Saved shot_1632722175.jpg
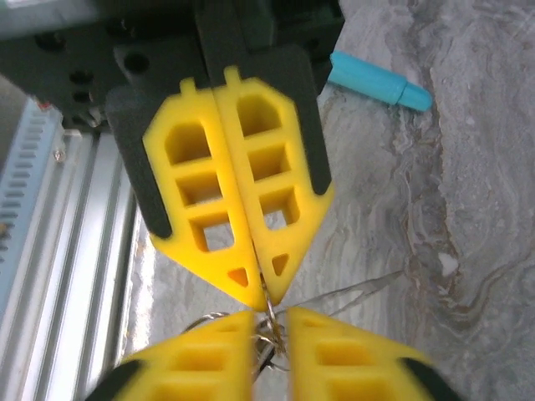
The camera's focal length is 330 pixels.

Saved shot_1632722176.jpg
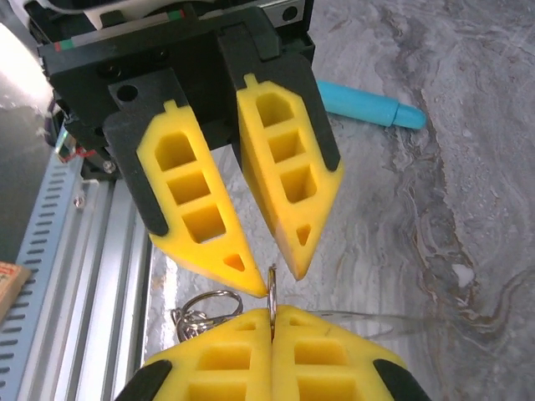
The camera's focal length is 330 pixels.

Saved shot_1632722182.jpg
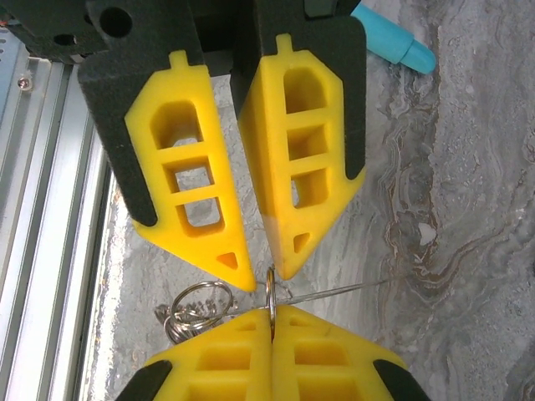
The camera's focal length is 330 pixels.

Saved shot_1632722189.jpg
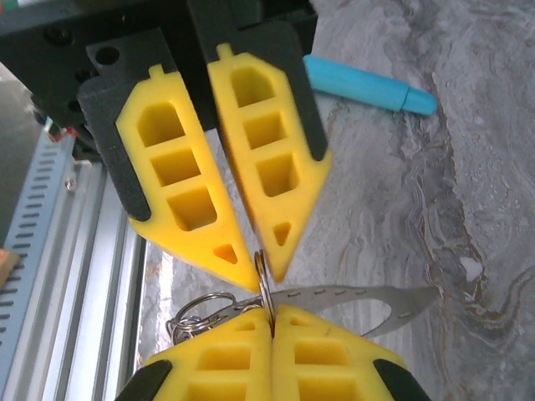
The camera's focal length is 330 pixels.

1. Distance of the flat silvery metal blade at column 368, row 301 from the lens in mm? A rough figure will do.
275 mm
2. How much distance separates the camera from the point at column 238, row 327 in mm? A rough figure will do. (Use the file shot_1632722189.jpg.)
80 mm
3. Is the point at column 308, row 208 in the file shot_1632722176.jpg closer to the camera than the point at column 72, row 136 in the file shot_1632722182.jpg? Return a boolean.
true
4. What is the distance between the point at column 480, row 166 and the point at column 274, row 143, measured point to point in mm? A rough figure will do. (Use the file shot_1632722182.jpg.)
337 mm
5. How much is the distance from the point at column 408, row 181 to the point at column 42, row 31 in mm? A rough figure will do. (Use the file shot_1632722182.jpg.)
312 mm
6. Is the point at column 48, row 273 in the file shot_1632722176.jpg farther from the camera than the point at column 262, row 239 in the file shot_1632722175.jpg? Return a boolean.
true
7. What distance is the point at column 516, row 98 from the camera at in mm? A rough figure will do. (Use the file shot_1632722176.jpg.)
408 mm
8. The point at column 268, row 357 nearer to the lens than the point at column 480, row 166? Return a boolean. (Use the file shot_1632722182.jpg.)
true
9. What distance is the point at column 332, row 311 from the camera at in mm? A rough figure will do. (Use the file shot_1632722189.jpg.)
272 mm
